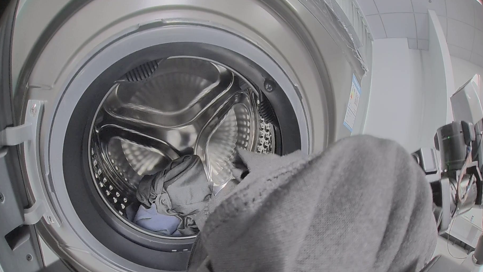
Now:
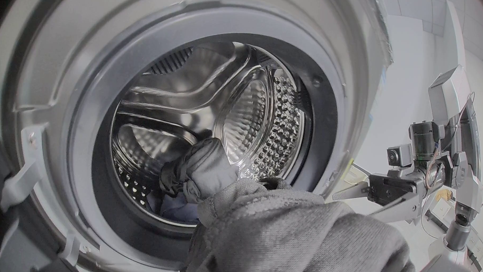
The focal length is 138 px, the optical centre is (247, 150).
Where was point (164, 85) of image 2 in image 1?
[154, 104]
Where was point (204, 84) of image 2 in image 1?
[189, 104]
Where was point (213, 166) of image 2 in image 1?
[190, 181]
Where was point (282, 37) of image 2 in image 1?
[215, 44]
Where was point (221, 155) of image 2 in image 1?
[199, 172]
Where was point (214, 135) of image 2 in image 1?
[195, 153]
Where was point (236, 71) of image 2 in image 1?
[220, 94]
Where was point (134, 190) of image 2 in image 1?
[115, 200]
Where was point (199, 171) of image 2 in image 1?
[175, 185]
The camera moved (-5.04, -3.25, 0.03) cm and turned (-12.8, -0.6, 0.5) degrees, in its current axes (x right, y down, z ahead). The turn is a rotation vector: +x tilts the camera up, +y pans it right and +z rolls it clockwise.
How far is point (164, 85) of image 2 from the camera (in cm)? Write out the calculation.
In image 1: (154, 104)
Lens distortion: too large to triangulate
Depth by eye ≈ 27.7 cm
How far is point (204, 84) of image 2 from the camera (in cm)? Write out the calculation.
In image 1: (189, 104)
Lens distortion: too large to triangulate
Depth by eye ≈ 32.2 cm
